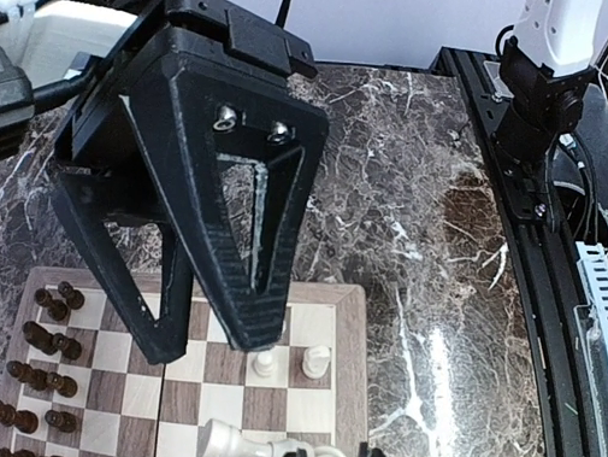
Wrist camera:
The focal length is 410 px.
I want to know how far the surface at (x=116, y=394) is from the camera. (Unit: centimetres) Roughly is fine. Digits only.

26

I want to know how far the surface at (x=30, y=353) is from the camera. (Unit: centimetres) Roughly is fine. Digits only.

27

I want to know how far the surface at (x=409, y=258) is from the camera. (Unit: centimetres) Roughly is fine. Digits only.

36

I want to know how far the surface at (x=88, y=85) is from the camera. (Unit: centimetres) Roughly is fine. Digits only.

12

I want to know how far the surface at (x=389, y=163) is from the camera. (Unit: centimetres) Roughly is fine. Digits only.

42

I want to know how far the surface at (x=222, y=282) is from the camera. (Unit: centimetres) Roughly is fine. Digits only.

11

